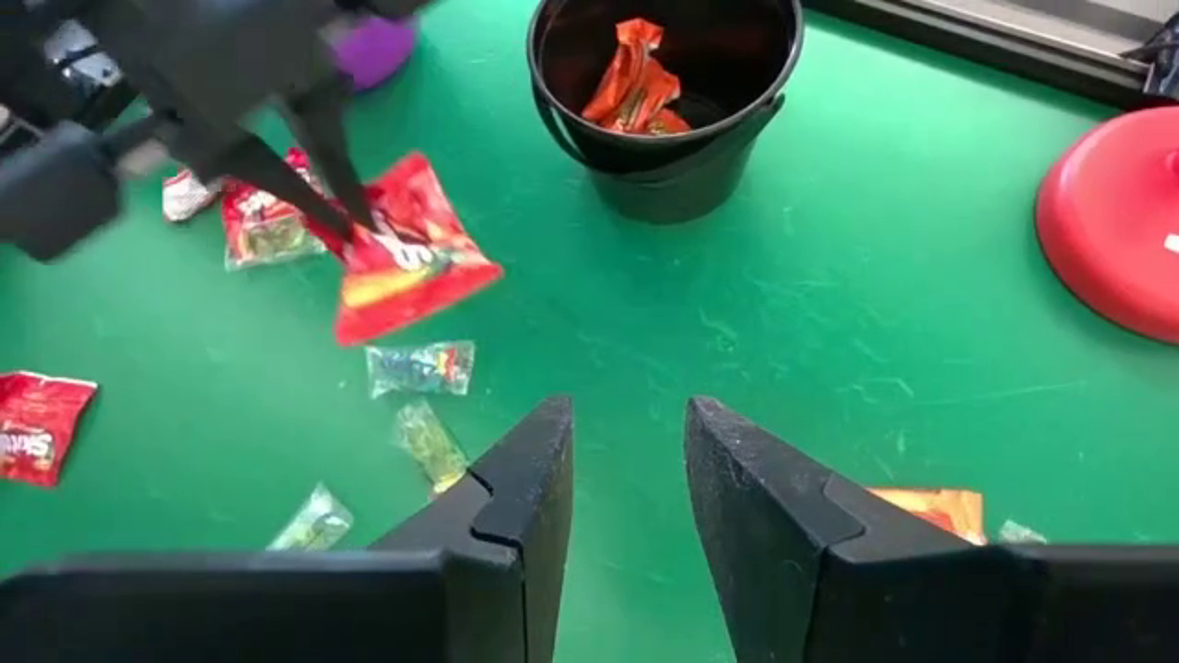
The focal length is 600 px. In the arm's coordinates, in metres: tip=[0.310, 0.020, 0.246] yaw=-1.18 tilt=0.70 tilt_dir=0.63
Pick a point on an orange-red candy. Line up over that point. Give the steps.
Orange-red candy: pixel (629, 78)
Spot straight below the gripper: (688, 497)
Gap right in the image ≈ -0.024 m
Gap up in the image ≈ 0.260 m
Image right, in the arm's axes = (cos(yaw), sin(yaw)) = (cos(-1.18), sin(-1.18)) = (0.381, -0.925)
Image up, in the arm's axes = (-sin(yaw), cos(yaw)) = (0.925, 0.381)
Move = gap right · image right + gap up · image up = -0.024 · (0.381, -0.925) + 0.260 · (0.925, 0.381) = (0.231, 0.121) m
New position = tip + move = (0.310, 0.020) + (0.231, 0.121) = (0.541, 0.141) m
Length of the move = √(0.231² + 0.121²) = 0.261 m
Lined up before the move (within 0.02 m)? 0.261 ≥ 0.02, so no
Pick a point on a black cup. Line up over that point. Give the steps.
Black cup: pixel (667, 83)
Spot straight below the gripper: (688, 497)
Gap right in the image ≈ 0.000 m
Gap up in the image ≈ 0.270 m
Image right, in the arm's axes = (cos(yaw), sin(yaw)) = (cos(-1.18), sin(-1.18)) = (0.381, -0.925)
Image up, in the arm's axes = (-sin(yaw), cos(yaw)) = (0.925, 0.381)
Move = gap right · image right + gap up · image up = 0.000 · (0.381, -0.925) + 0.270 · (0.925, 0.381) = (0.250, 0.103) m
New position = tip + move = (0.310, 0.020) + (0.250, 0.103) = (0.560, 0.123) m
Length of the move = √(0.250² + 0.103²) = 0.270 m
Lined up before the move (within 0.02 m)? 0.270 ≥ 0.02, so no
